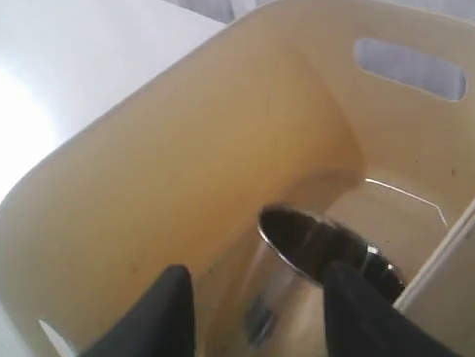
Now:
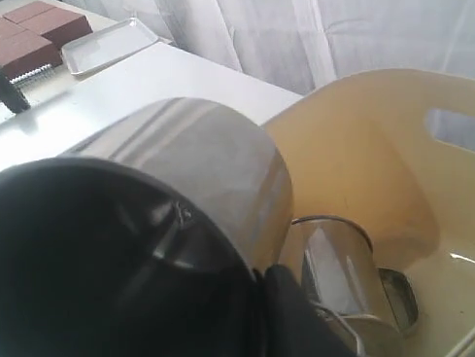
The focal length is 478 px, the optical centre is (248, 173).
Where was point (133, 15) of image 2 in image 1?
out of view
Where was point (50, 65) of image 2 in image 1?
out of view
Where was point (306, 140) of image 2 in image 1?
[231, 74]
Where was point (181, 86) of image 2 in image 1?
[84, 11]
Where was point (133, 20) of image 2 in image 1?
out of view
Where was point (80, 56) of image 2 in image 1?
out of view
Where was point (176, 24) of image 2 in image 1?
out of view
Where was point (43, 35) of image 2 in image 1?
out of view
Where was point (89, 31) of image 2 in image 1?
out of view
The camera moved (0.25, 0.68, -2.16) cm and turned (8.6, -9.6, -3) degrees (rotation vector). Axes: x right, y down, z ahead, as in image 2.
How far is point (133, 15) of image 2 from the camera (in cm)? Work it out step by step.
Match in image 1: out of view, so can't triangulate
Estimated depth ~ 122.6 cm
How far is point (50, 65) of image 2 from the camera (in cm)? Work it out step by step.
Match in image 1: out of view, so can't triangulate
Estimated depth ~ 100.3 cm
